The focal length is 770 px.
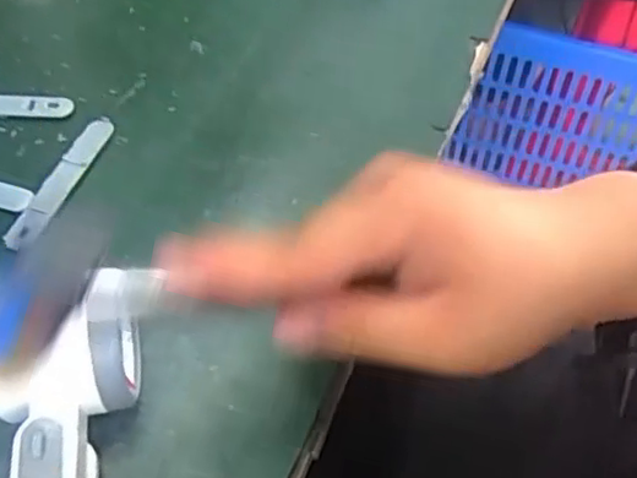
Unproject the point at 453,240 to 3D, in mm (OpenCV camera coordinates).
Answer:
(48, 1, 270)

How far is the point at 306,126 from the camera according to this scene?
437 mm

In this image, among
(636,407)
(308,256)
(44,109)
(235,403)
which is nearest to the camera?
(308,256)

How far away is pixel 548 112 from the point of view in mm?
1114

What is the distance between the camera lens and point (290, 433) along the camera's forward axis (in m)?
0.331

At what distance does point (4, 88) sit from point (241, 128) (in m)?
0.142

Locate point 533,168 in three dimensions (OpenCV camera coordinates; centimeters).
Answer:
(33.6, -11.0, 119.8)

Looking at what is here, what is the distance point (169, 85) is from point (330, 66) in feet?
0.320

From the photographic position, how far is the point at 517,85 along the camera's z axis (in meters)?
1.105

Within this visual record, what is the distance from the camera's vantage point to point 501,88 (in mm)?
1123

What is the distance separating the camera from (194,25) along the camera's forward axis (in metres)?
0.488

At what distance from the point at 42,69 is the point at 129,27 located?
6.1cm

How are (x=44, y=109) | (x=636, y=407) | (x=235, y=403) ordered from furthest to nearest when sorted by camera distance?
(x=44, y=109), (x=235, y=403), (x=636, y=407)

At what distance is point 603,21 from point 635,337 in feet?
2.739

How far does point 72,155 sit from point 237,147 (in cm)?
8.8

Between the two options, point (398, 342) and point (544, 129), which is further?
point (544, 129)

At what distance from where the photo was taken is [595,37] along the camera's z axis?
3.470 feet

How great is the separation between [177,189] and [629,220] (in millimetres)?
223

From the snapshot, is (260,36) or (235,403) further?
(260,36)

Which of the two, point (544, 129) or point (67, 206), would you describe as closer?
point (67, 206)

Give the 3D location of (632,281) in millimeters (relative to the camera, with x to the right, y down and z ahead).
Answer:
(120, 16, 291)

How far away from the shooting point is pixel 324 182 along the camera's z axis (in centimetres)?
41.1

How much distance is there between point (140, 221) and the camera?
38.9 cm
